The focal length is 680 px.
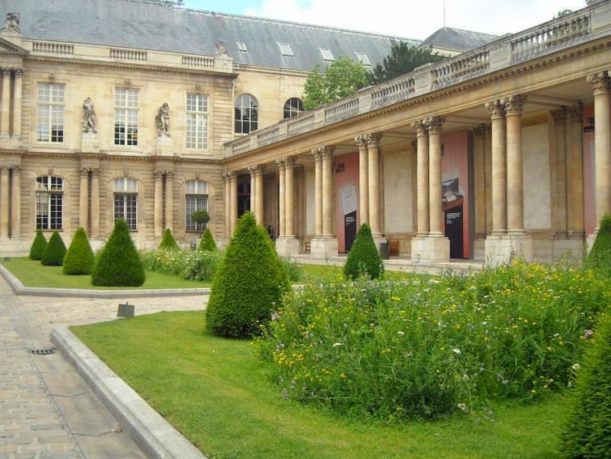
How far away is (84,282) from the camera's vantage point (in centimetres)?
2029

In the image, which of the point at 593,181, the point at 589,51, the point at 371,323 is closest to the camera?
the point at 371,323

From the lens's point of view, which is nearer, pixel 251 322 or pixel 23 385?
pixel 23 385

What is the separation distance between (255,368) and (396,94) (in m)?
21.8

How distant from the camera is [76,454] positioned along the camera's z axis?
220 inches

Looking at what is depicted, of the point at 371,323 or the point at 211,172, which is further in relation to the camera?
the point at 211,172

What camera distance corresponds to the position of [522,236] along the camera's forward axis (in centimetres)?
2264

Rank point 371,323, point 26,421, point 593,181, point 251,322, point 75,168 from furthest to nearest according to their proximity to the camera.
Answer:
1. point 75,168
2. point 593,181
3. point 251,322
4. point 371,323
5. point 26,421

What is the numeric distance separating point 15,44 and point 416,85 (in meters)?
27.4

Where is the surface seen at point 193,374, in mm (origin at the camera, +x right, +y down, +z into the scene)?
(-1258, 1623, 7693)

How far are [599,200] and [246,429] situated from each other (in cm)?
1684

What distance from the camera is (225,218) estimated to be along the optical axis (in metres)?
47.9

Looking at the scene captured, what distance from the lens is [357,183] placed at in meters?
37.8

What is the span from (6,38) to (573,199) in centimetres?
3445

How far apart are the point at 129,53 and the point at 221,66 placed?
6.28 metres

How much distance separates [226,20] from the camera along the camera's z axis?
52.4m

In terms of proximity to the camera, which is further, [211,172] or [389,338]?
[211,172]

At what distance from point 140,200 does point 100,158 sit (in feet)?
12.8

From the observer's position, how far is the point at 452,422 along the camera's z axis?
5779 millimetres

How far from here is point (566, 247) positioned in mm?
24591

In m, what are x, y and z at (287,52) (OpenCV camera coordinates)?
(-1.38, -13.72, 52.56)

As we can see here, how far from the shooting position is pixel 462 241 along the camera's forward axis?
29.9m

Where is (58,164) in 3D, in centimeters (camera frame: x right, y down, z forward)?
(-1604, -425, 4438)
